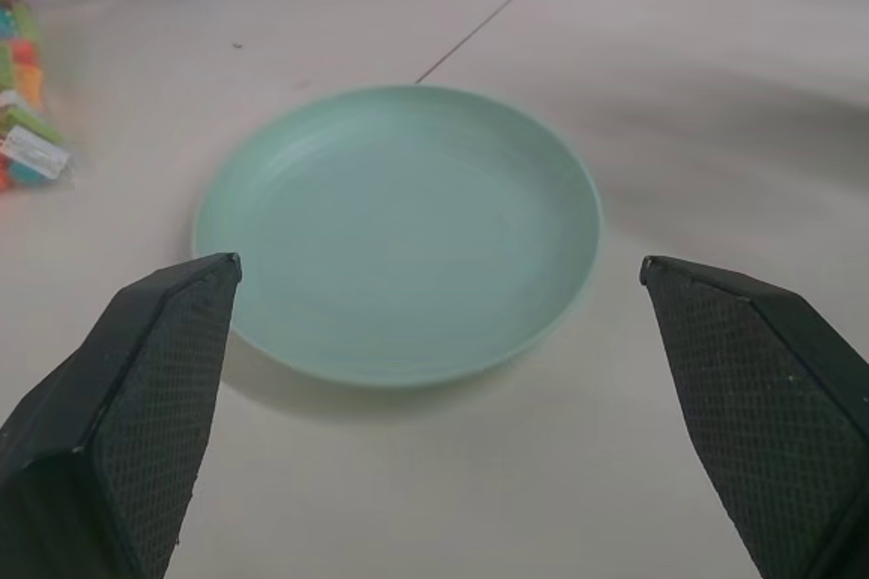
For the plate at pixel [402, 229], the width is 0.192 meters.
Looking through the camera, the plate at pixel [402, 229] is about 0.299 meters away.
